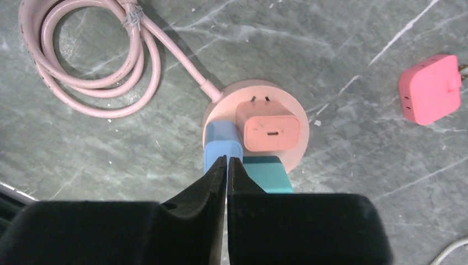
Considering the blue charger block @ column 223, row 144 and the pink charger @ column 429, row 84, which is farther from the gripper's fingertip position?
a) the pink charger
b) the blue charger block
a
Is the round pink socket hub to the left or right of the pink charger in the image?
a) right
b) left
b
Will moving the gripper forward by 0.2 m overshoot the round pink socket hub at the fingertips?
a) No
b) Yes
b
